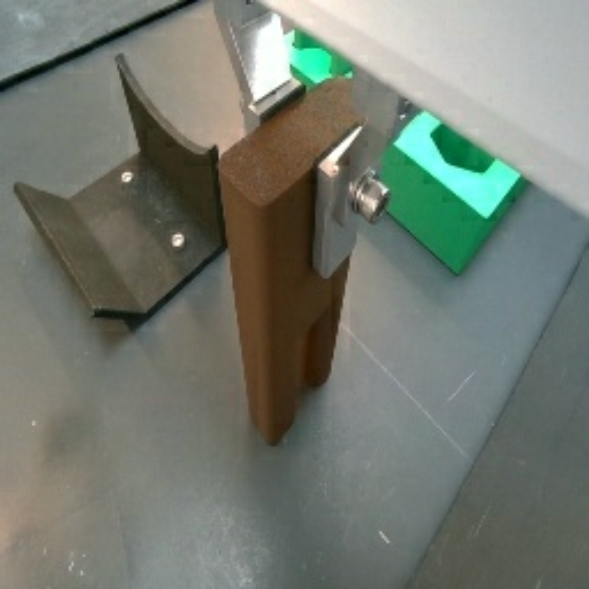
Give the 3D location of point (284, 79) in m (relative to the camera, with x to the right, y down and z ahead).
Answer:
(-0.001, -0.060, 0.134)

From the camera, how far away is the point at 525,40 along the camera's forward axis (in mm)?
57

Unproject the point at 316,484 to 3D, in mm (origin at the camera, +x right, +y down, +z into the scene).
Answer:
(17, 85, 215)

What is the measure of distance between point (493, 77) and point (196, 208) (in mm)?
255

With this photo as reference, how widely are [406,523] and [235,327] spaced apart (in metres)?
0.144

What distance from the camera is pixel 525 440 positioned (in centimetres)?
20.6

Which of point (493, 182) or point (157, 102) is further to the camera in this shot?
point (157, 102)

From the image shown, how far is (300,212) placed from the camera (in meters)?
0.128

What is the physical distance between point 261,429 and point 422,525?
103 millimetres

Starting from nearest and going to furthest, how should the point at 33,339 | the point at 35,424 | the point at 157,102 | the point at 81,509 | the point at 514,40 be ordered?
the point at 514,40, the point at 81,509, the point at 35,424, the point at 33,339, the point at 157,102

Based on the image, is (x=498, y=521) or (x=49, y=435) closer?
(x=498, y=521)

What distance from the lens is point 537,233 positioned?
0.312 meters

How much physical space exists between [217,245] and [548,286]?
0.878 ft

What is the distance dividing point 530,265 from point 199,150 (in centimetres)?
27.4

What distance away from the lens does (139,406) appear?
0.232 metres

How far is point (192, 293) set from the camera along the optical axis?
0.272 metres

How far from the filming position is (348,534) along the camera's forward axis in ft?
0.667

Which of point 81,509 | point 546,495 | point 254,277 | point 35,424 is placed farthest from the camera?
point 35,424

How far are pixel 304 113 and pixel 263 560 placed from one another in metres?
0.173

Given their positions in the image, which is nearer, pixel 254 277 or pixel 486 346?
pixel 254 277

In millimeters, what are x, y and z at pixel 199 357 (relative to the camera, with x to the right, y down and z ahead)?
(-62, 33, 249)

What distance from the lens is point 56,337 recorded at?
0.252m

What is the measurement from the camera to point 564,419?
0.663 ft
